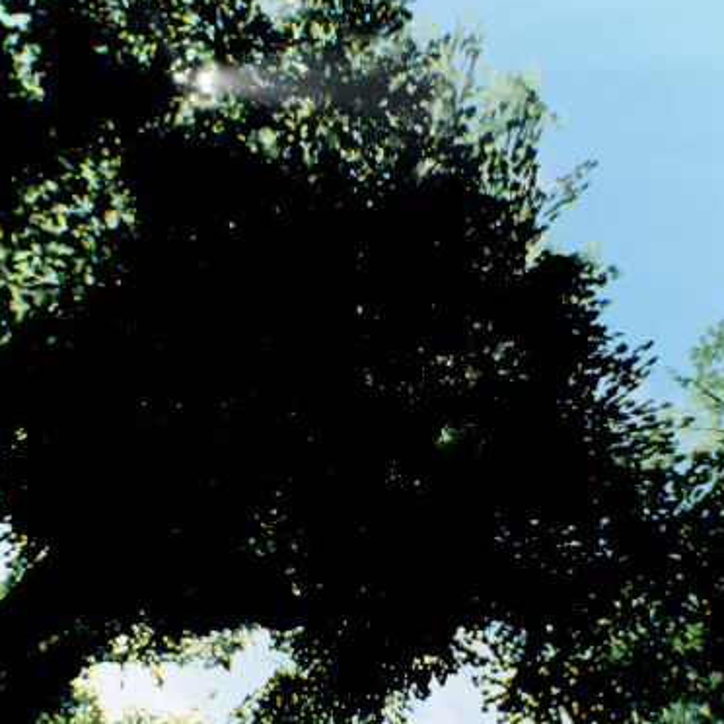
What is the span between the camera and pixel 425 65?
19.3 metres

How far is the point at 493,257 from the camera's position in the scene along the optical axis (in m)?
21.2

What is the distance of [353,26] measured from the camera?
18.9 m

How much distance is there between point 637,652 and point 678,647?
2056mm

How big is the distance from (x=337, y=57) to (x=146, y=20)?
592cm

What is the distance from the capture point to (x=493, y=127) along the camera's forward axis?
79.3ft

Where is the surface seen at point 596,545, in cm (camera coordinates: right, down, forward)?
(775, 605, 1923)

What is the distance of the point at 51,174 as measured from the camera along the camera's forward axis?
1277 centimetres

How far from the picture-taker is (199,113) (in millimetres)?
17613

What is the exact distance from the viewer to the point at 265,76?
49.4 ft

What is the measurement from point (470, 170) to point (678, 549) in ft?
41.8

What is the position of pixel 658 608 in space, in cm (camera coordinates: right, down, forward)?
(849, 699, 1629)

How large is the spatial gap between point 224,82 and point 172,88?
3.64 m

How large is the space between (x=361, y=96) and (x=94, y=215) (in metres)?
8.52

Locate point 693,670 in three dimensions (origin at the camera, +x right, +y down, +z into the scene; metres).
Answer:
(12.10, 11.16, 20.36)

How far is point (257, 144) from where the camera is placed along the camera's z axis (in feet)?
61.7

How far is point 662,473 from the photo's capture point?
19088mm
